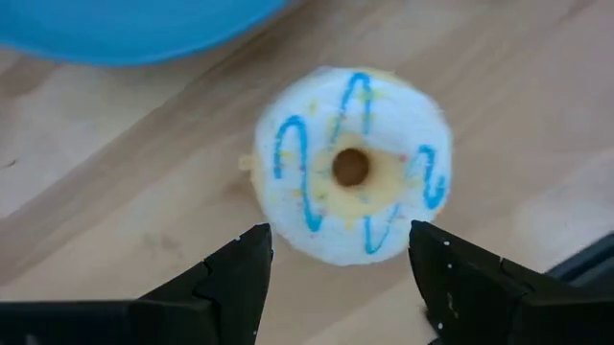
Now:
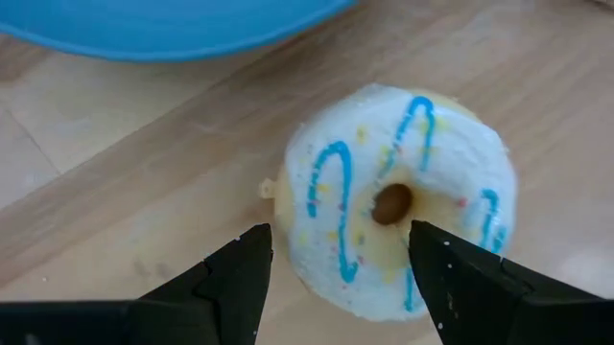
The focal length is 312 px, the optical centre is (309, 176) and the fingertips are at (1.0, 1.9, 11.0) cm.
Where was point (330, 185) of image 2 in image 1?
[291, 150]
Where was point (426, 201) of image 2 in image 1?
[375, 161]
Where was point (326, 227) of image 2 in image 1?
[290, 185]
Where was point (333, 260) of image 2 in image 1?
[299, 213]
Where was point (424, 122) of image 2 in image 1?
[363, 93]
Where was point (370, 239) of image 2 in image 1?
[330, 193]
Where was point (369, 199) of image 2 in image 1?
[326, 161]
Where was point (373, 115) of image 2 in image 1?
[321, 91]
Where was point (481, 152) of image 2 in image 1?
[413, 114]
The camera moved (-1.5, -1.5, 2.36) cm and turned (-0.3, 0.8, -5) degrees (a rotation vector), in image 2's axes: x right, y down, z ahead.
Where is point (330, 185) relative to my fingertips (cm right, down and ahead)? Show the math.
Same point in image 1: (291, 150)
Lens distortion: small
Without the rotation = (291, 150) rotated by (0.3, -0.8, 5) degrees = (289, 147)
Parallax in x = 289 - 330 = -41 px
Pixels from centre = 289 - 309 = -20 px
Depth = (focal length * move right - pixels from centre * move ahead) / parallax = (312 * (-1.5) - (-20) * 2.36) / (-41) = (-468 - (-47.2)) / (-41) = -420.8 / (-41) = 10.3 cm
Right of the camera = (x - centre x) * depth / focal length = (330 - 309) * 10.3 / 312 = 0.7 cm
Down from the camera = (y - centre y) * depth / focal length = (185 - 176) * 10.3 / 312 = 0.3 cm
From the fingertips = (right, down, depth) - fingertips = (0.7, 0.3, 10.3) - (1.0, 1.9, 11.0) = (-0.3, -1.6, -0.7) cm
If I closed now, would that point be between the fingertips? maybe
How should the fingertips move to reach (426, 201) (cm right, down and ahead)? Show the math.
Same point in image 1: (375, 161)
Lens distortion: small
Without the rotation = (375, 161) rotated by (0.3, -0.8, 5) degrees = (372, 165)
Parallax in x = 372 - 426 = -54 px
Pixels from centre = 372 - 309 = 63 px
Depth = (focal length * move right - pixels from centre * move ahead) / parallax = (312 * (-1.5) - 63 * 2.36) / (-54) = (-468 - 148.68) / (-54) = -616.68 / (-54) = 11.4 cm
Right of the camera = (x - centre x) * depth / focal length = (426 - 309) * 11.4 / 312 = 4.3 cm
Down from the camera = (y - centre y) * depth / focal length = (201 - 176) * 11.4 / 312 = 0.9 cm
From the fingertips = (right, down, depth) - fingertips = (4.3, 0.9, 11.4) - (1.0, 1.9, 11.0) = (3.3, -1.0, 0.4) cm
If I closed now, would that point be between the fingertips? maybe
